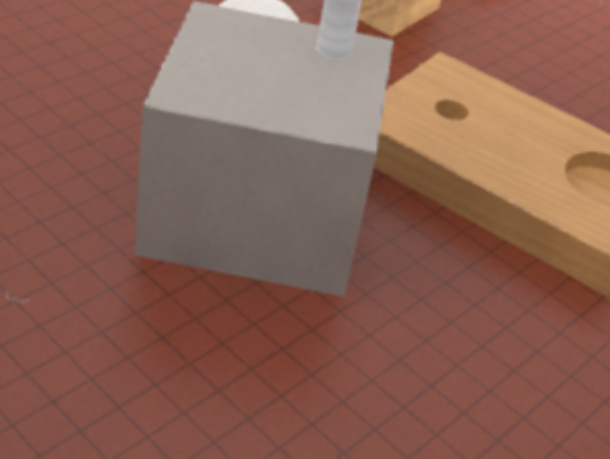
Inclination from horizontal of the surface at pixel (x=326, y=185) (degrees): 90
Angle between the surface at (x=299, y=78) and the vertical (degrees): 90
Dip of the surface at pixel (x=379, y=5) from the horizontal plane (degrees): 90
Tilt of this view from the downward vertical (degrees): 49
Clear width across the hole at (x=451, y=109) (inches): 0.5
